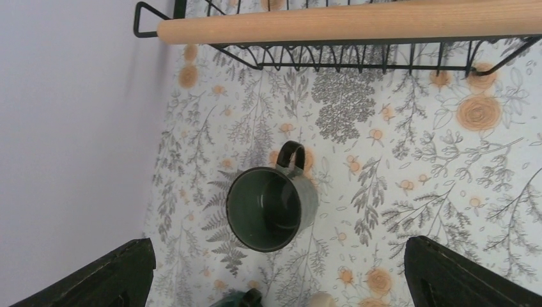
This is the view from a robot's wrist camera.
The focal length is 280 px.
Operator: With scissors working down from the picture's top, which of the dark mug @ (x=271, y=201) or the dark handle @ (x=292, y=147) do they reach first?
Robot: the dark handle
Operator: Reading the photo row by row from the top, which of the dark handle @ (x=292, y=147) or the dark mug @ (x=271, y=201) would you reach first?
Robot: the dark handle
